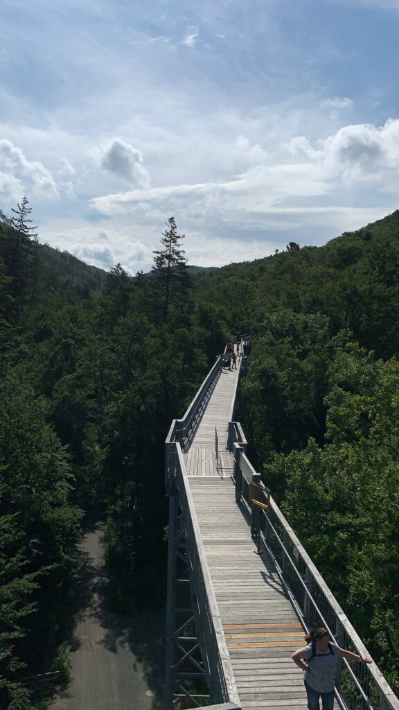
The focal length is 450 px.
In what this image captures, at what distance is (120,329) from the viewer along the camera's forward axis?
105ft

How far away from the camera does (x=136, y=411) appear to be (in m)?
26.7

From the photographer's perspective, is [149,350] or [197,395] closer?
[197,395]

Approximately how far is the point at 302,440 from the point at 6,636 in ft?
57.7

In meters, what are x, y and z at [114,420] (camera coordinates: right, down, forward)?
(-5.13, 3.96, 26.98)

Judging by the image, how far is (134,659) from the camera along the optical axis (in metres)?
21.8

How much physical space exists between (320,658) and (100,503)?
32.2 meters

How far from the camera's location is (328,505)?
1367 cm

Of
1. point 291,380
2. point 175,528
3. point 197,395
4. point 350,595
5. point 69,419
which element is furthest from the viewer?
point 69,419

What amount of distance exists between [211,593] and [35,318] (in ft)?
135

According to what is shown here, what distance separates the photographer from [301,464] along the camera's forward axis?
15.8 metres

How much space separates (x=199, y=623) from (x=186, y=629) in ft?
58.9

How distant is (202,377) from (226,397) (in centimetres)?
830

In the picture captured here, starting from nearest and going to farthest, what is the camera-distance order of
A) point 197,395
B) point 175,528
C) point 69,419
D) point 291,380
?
point 175,528 → point 197,395 → point 291,380 → point 69,419

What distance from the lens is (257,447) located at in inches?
1065

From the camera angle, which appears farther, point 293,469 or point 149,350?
point 149,350

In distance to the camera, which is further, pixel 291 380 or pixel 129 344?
pixel 129 344

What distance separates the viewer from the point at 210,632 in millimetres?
6867

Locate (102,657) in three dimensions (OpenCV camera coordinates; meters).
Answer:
(-4.73, 14.70, 21.69)

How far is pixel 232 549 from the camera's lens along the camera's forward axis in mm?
10008

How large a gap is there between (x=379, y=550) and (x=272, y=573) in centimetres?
289

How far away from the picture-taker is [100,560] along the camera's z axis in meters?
28.8

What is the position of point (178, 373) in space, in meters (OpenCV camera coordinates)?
(-1.35, 1.17, 28.41)
